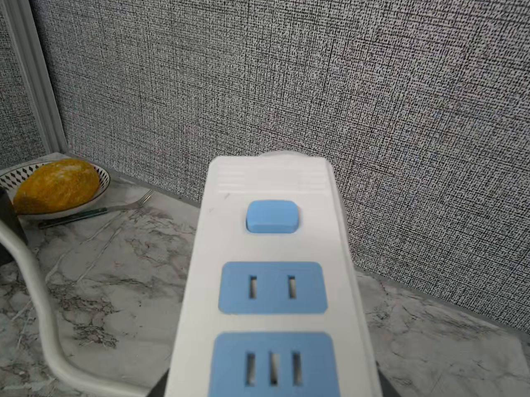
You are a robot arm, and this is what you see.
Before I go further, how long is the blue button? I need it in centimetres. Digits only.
1.9
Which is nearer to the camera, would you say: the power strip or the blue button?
power strip
